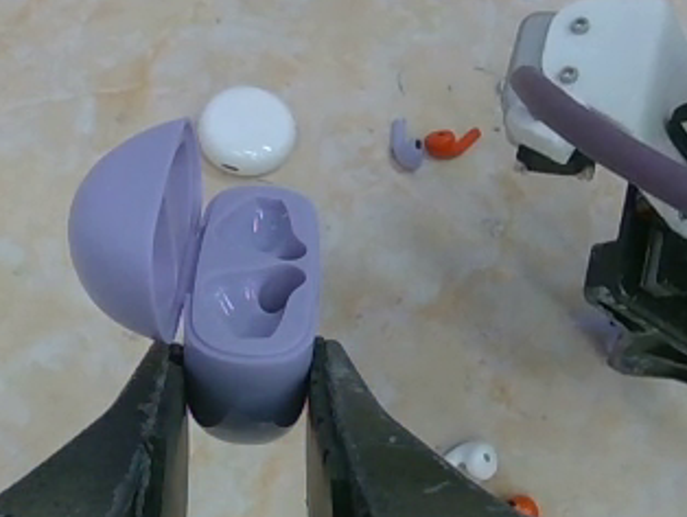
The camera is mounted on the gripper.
Relative to the camera, the closed white round case at <248, 130> sits at a depth of 42.2 centimetres.
In the real scene, the closed white round case at <248, 130> and the open lavender charging case at <248, 301> are separated by 29.7 centimetres, point to point.
The distance between the lens and the open lavender charging case at <248, 301> is 13.5 centimetres.
Along the camera's viewing axis, the spot at pixel <33, 204> is 40.3 centimetres out.
Measured point to point, the spot at pixel <193, 500> and the spot at pixel <451, 303> are 15.3 centimetres apart.
